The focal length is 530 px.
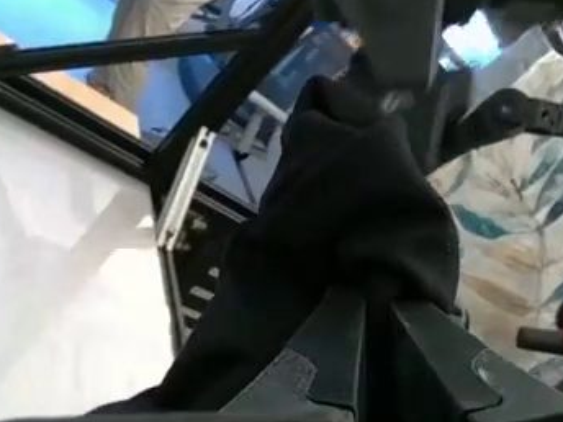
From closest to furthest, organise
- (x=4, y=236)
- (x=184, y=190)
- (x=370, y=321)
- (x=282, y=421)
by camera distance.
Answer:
(x=282, y=421) → (x=370, y=321) → (x=4, y=236) → (x=184, y=190)

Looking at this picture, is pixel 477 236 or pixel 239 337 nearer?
pixel 239 337

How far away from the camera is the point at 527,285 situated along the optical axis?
2136mm

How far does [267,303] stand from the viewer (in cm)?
11.4

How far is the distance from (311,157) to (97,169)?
561mm

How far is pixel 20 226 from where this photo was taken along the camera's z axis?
0.466m

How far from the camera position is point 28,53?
1.866 feet

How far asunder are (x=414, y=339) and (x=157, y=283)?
0.494 meters

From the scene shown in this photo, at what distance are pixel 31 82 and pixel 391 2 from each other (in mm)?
574

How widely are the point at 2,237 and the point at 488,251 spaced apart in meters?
2.146

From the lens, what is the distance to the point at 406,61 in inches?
5.94

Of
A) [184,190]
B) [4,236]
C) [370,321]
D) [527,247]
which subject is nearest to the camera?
[370,321]

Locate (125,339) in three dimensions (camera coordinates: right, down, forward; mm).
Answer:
(-130, 108, 454)

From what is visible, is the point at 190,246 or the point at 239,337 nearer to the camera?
the point at 239,337

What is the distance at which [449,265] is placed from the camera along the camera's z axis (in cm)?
10.1

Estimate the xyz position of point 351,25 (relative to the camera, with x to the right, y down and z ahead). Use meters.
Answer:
(0.021, -0.056, 0.158)

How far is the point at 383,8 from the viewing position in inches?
6.23

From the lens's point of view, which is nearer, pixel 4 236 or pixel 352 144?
pixel 352 144

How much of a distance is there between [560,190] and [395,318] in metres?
2.332

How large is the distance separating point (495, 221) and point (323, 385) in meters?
2.399

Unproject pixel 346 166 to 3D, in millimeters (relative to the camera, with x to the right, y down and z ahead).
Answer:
(13, -9, 108)

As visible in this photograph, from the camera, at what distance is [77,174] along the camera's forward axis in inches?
23.21

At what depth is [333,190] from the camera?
4.26 inches
